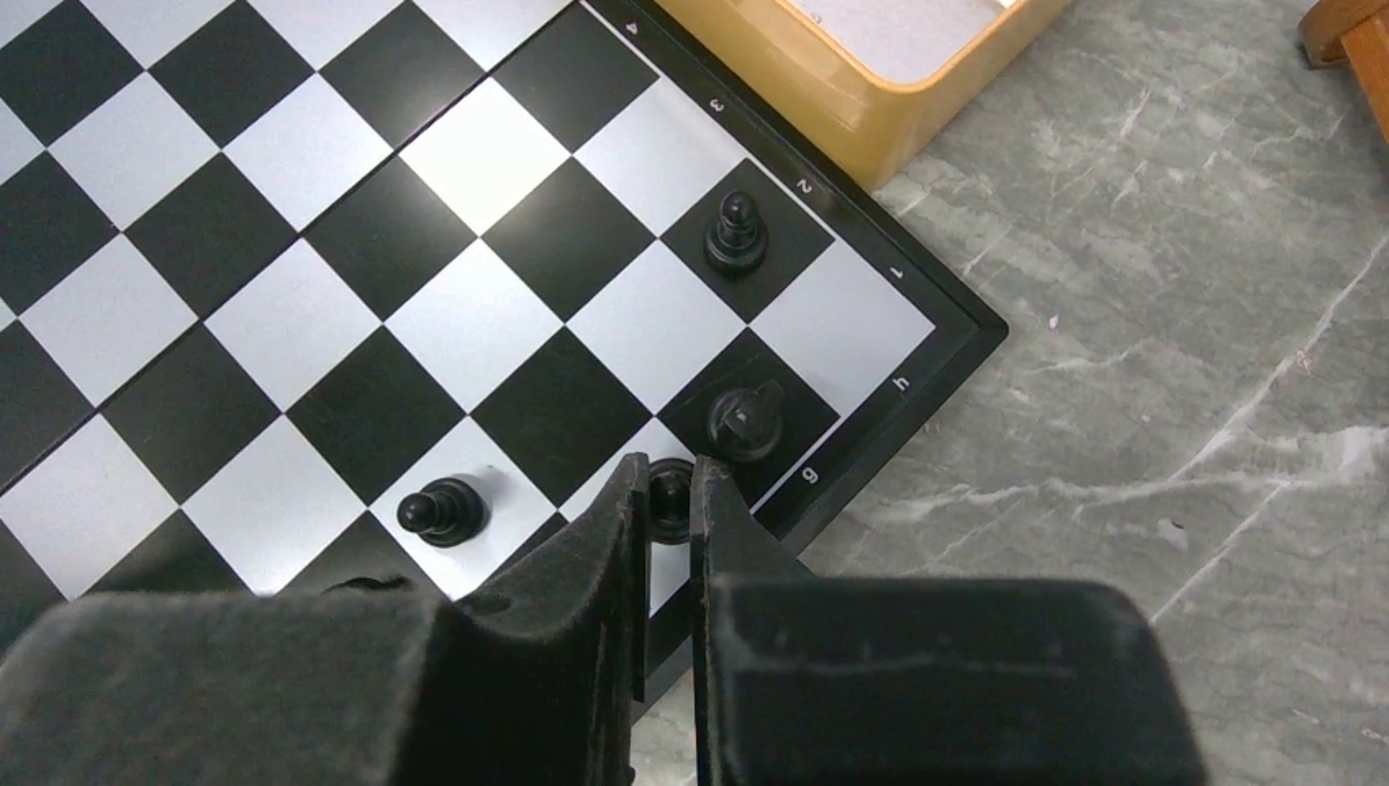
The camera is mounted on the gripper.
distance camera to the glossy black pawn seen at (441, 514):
15.9 centimeters.
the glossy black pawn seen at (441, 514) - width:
1.7 centimeters.
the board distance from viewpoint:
17.5 centimeters.
